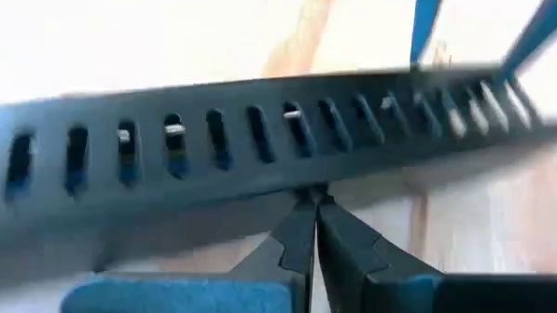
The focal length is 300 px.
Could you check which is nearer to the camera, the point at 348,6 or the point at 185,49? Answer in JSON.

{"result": "point at 185,49"}

